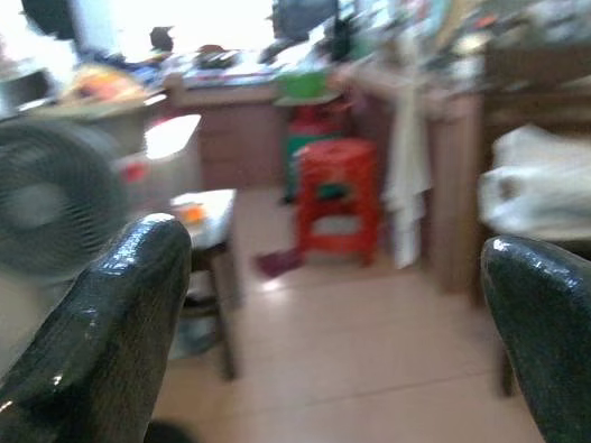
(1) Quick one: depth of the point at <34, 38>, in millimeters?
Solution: I'd say 1207 millimeters.
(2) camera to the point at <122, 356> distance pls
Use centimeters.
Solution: Approximately 6.7 centimeters.
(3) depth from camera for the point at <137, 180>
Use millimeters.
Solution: About 946 millimeters from the camera.
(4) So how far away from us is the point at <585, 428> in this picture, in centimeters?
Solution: That's 6.8 centimeters.
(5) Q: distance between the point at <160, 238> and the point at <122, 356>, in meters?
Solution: Roughly 0.027 meters in a straight line.
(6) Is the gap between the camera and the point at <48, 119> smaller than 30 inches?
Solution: yes
